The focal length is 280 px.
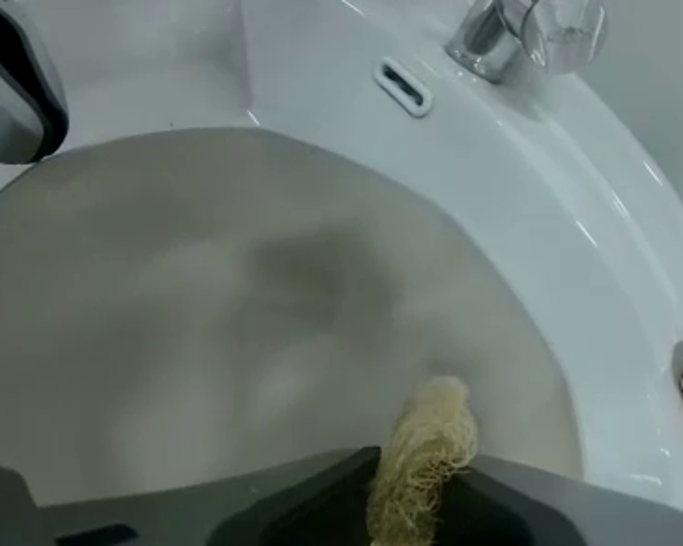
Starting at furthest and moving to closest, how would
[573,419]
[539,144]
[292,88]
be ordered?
1. [292,88]
2. [539,144]
3. [573,419]

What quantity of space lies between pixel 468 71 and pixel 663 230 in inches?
6.90

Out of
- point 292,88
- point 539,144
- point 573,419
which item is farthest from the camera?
point 292,88

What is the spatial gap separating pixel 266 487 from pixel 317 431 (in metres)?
0.101

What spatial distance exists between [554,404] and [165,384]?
8.45 inches

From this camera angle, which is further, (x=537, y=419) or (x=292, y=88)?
(x=292, y=88)

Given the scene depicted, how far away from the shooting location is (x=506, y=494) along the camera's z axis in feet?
0.171

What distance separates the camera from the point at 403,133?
171 mm

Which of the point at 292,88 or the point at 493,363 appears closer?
the point at 493,363

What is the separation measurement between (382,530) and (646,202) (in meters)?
0.247

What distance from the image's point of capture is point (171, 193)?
0.514 ft

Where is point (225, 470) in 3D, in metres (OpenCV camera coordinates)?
(-0.071, 0.108, 0.138)

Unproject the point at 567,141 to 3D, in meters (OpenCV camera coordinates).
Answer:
(0.151, -0.098, 0.150)

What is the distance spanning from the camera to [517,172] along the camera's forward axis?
12.4 cm

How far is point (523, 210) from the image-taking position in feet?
0.414

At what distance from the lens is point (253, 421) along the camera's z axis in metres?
0.158

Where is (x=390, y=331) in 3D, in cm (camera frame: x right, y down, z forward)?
(3.2, 4.0, 18.6)

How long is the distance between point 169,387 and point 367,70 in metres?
0.235

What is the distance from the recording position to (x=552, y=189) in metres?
0.115

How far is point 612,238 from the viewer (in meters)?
0.114

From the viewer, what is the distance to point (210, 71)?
281 mm

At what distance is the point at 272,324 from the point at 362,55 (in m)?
0.196

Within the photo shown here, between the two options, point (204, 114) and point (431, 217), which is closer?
point (431, 217)
